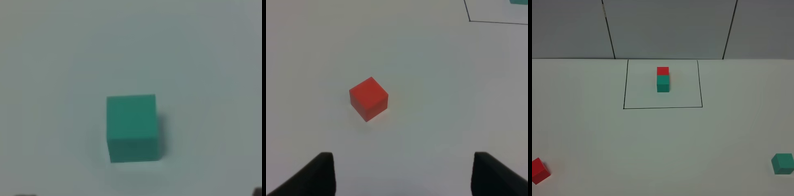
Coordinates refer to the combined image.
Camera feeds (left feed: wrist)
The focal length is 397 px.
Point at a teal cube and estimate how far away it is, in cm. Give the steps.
Pixel: (133, 128)
Edges: (131, 95), (135, 161)
Apparent span = sqrt((135 - 131)^2 + (161 - 95)^2) = 66 px
Actual span: about 5.9 cm
Depth = focal length * actual span / apparent span = 397 * 5.9 / 66 = 35.5 cm
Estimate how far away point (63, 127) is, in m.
0.387
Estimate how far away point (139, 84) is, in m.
0.411
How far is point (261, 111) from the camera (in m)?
0.385
